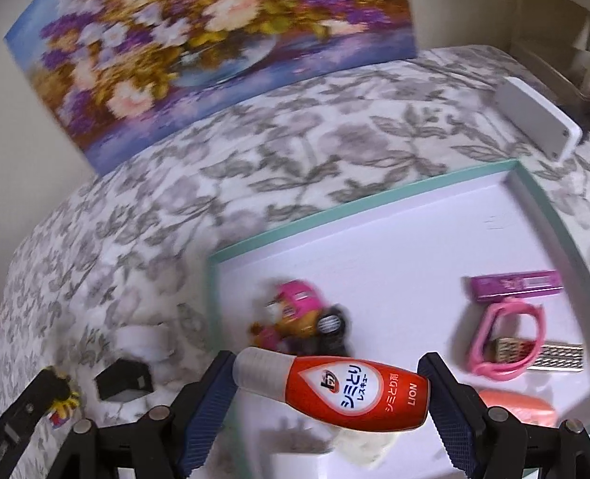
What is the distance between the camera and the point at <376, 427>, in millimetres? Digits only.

77

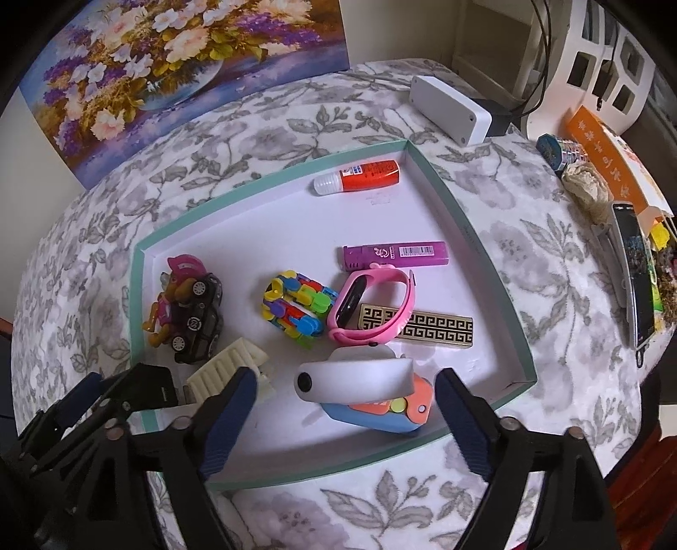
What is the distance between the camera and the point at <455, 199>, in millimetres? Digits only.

180

